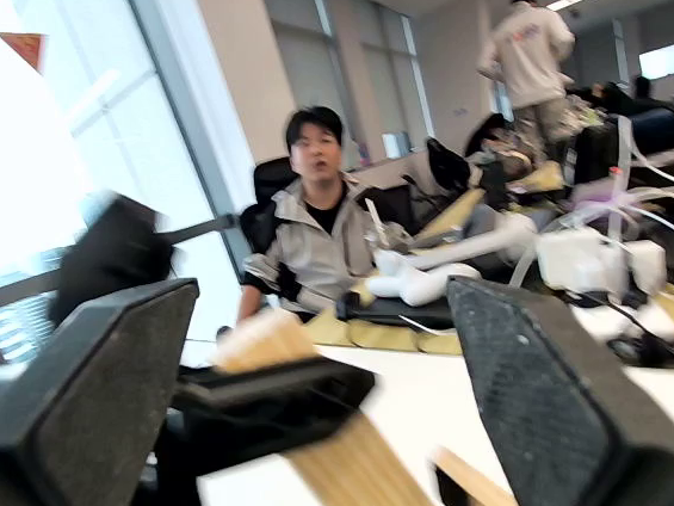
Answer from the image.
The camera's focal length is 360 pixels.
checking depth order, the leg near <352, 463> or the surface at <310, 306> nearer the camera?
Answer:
the leg near <352, 463>
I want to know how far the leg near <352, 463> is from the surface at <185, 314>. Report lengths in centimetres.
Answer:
About 8.7 cm, straight-line.
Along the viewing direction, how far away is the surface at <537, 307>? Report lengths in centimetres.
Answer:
Depth: 6.9 cm.
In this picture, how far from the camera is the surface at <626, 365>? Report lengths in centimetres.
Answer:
It's 40.1 cm away.
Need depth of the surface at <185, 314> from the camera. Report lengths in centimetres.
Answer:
Roughly 8.9 cm from the viewpoint.
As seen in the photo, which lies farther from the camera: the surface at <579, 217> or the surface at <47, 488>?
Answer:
The surface at <579, 217> is further away.
